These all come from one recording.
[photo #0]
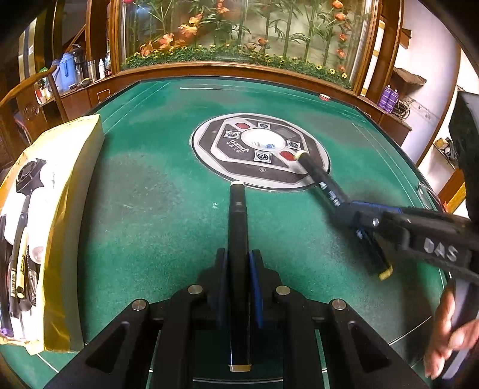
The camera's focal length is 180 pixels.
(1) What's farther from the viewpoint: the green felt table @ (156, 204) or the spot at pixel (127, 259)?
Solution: green felt table @ (156, 204)
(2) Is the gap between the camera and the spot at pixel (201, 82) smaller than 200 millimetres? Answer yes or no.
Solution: no
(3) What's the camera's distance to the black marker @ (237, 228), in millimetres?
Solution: 136
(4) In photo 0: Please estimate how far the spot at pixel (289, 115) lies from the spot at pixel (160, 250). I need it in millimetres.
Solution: 336
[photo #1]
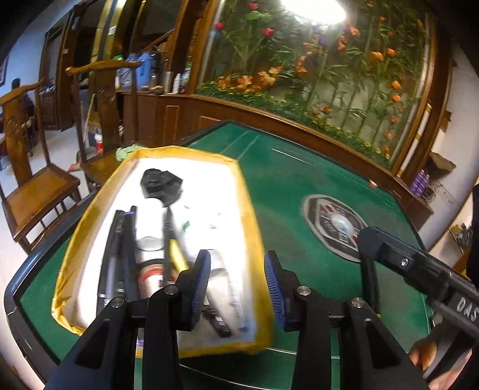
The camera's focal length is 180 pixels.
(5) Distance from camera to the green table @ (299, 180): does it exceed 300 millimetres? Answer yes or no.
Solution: yes
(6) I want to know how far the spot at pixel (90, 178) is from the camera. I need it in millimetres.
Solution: 650
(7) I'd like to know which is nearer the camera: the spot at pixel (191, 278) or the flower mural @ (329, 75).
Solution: spot at pixel (191, 278)
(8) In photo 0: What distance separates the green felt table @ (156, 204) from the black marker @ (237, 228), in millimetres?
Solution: 78
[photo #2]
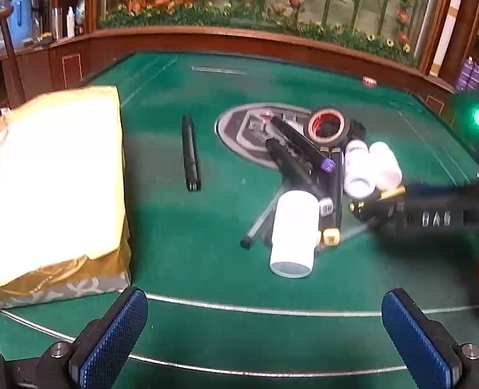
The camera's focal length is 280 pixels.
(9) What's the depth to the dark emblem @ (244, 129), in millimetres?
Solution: 380
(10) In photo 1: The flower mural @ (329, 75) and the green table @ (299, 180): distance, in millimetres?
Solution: 1133
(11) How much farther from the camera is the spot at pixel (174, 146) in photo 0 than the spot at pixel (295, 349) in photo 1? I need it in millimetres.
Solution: 75
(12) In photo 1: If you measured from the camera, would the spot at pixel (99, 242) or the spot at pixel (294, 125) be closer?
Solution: spot at pixel (99, 242)
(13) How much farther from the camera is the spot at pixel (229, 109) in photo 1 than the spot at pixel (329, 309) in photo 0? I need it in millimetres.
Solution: 1155
